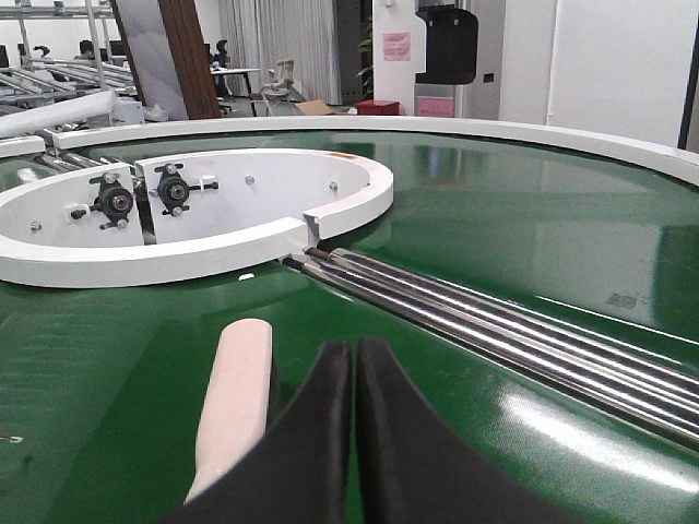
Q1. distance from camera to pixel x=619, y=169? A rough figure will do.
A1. about 1030 mm

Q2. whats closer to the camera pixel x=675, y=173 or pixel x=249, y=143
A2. pixel x=675, y=173

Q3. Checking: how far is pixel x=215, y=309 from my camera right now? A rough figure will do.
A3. about 541 mm

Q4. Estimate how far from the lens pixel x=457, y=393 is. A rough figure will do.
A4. about 401 mm

